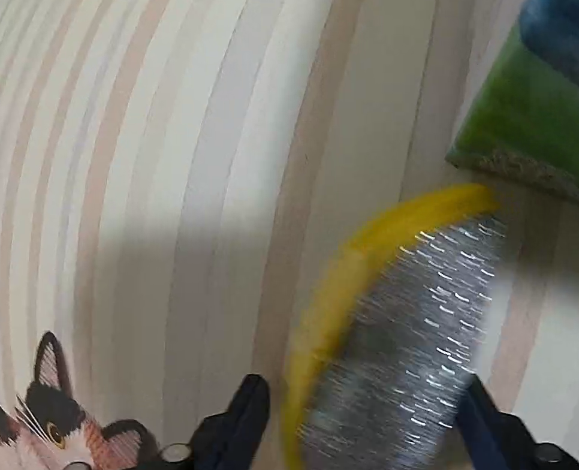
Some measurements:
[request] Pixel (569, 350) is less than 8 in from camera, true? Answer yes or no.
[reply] Yes
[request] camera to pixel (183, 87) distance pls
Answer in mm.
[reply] 119 mm
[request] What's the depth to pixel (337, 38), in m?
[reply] 0.107 m
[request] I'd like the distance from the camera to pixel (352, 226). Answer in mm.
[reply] 102 mm
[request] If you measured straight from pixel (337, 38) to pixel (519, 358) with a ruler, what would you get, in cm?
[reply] 11.5 cm
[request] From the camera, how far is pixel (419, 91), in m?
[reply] 0.101 m
